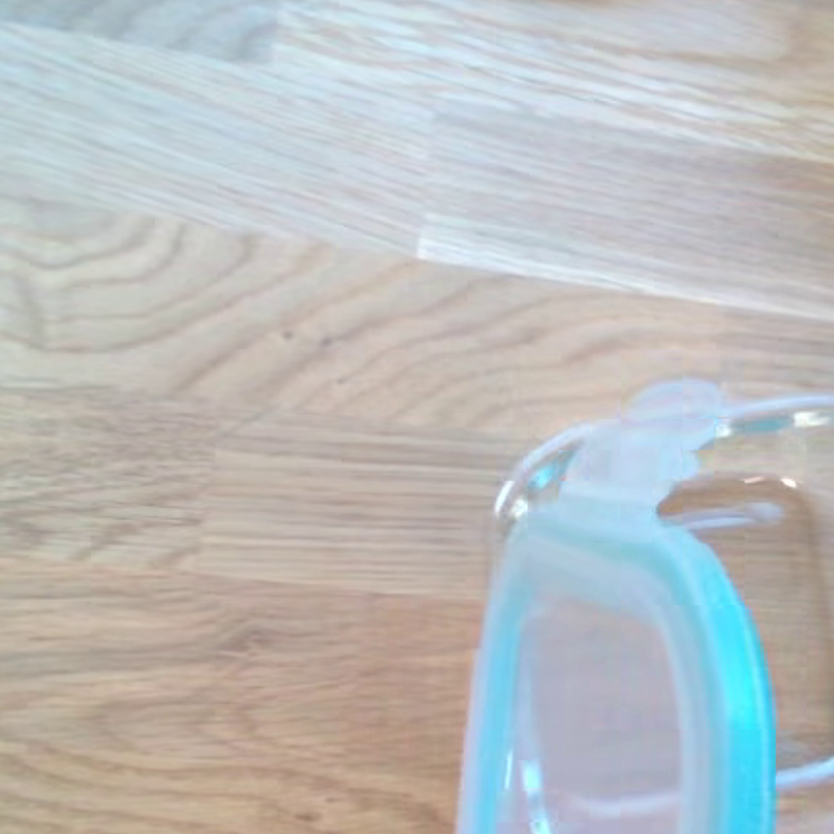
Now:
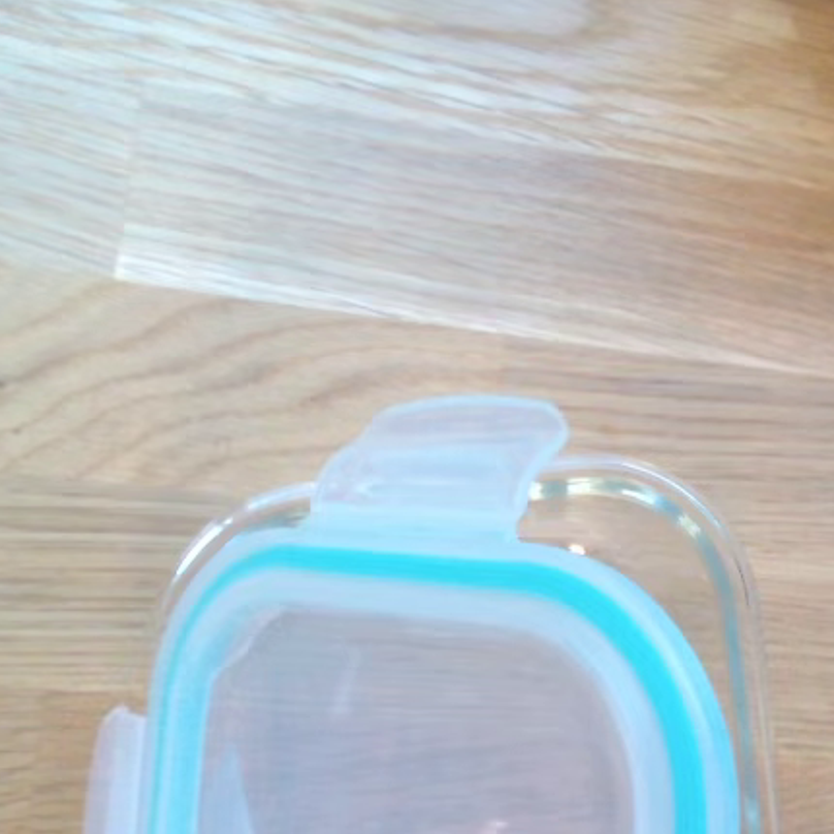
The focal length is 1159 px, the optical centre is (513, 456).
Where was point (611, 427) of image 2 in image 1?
[815, 384]
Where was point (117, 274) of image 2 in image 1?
[419, 254]
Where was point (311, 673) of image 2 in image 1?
[579, 582]
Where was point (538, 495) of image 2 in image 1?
[758, 435]
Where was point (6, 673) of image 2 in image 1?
[336, 579]
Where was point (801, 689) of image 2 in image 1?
out of view
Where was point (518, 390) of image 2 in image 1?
[739, 352]
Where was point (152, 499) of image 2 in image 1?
[448, 438]
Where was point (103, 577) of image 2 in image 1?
[411, 501]
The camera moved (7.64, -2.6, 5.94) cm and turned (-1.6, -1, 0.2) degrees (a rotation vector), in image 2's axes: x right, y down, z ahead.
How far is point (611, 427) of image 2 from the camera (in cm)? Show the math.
Match in image 1: (815, 384)
Lens distortion: small
Without the rotation = (815, 384) rotated by (1.6, 1, -0.2) degrees = (837, 350)
Shift in x = 837 − 611 = 226 px
Pixels from centre = 837 − 513 = 324 px
Depth = (focal length × move right − pixels from centre × move ahead) ÷ shift = (1159 × 7.64 − 324 × 5.94) ÷ 226 = (8854.76 − 1924.56) ÷ 226 = 6930.2 ÷ 226 = 30.7 cm
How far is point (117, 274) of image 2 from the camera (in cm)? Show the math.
Match in image 1: (419, 254)
Lens distortion: small
Without the rotation = (419, 254) rotated by (1.6, 1, -0.2) degrees = (438, 221)
Shift in x = 438 − 117 = 321 px
Pixels from centre = 438 − 513 = -75 px
Depth = (focal length × move right − pixels from centre × move ahead) ÷ shift = (1159 × 7.64 − (-75) × 5.94) ÷ 321 = (8854.76 − (-445.5)) ÷ 321 = 9300.26 ÷ 321 = 29.0 cm
